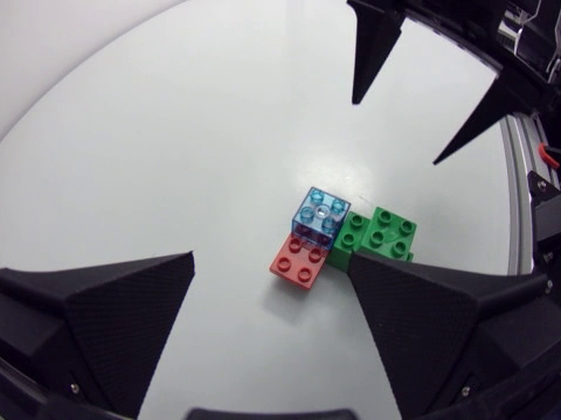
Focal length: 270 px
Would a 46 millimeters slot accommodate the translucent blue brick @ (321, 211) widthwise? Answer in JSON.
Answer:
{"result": true}
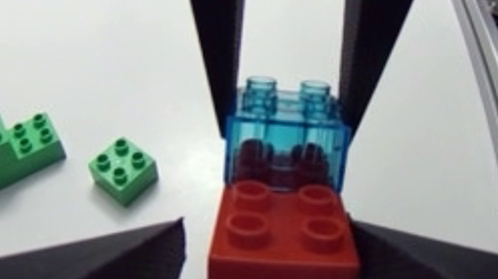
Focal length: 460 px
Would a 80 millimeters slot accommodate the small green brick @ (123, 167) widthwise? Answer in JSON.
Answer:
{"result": true}
